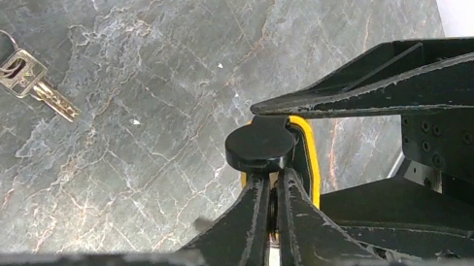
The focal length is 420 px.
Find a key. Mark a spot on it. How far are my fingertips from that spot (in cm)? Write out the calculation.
Where the fingertips would meet: pixel (274, 178), depth ≈ 14.9 cm
Key: pixel (25, 83), depth ≈ 18.8 cm
Forward = object depth − fingertip depth = 18.8 − 14.9 = 3.9 cm
Right of the fingertips ≈ -11.2 cm
Down from the fingertips ≈ -3.8 cm
Distance = √(forward² + right² + down²) = √(3.9² + (-11.2)² + (-3.8)²) = 12.5 cm
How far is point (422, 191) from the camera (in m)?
0.196
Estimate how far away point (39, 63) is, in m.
0.191
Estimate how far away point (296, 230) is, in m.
0.090
